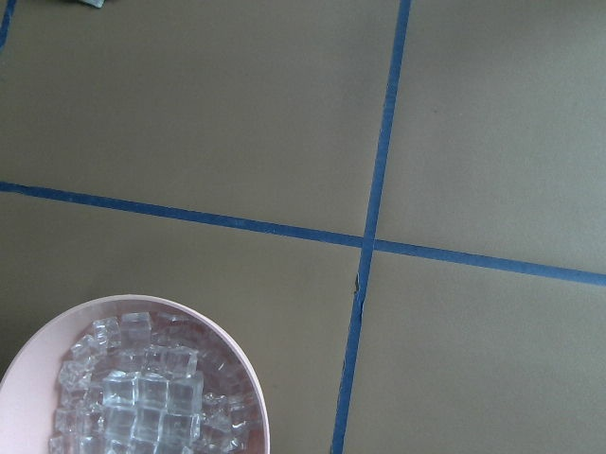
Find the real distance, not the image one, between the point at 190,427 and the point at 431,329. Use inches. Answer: ~8.5 inches.
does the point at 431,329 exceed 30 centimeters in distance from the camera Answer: Yes.
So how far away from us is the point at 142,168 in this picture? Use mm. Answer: ~425 millimeters.
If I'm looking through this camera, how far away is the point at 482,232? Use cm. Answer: ~39.6 centimeters.
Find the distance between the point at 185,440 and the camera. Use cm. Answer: ~33.8 centimeters.
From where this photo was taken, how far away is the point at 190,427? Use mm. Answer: ~340 millimeters.
